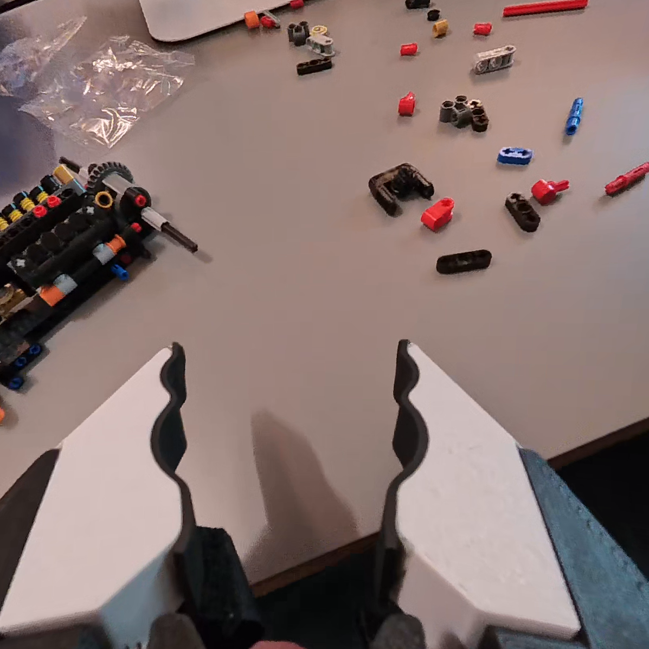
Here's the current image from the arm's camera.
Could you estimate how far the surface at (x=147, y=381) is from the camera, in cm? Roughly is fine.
about 11 cm
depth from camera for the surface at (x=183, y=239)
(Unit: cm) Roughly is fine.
about 22 cm
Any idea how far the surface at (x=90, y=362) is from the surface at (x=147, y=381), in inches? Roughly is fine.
about 4 in
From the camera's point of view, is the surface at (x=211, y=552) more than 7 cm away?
yes
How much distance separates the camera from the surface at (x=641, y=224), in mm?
about 213 mm
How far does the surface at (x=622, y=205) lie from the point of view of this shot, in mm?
about 220 mm
